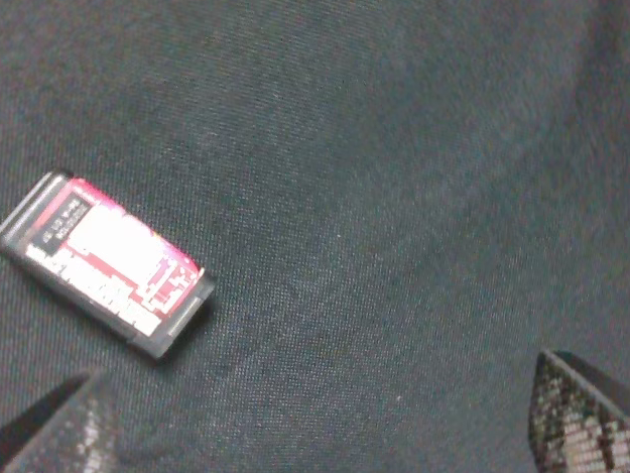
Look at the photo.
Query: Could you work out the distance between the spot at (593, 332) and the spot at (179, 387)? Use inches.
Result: approx. 10.1 inches
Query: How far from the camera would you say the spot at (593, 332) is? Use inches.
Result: approx. 15.1 inches
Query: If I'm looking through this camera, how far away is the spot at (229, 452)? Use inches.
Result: approx. 12.4 inches
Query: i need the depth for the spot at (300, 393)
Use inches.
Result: approx. 12.7 inches
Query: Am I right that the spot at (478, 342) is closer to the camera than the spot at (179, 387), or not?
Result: no
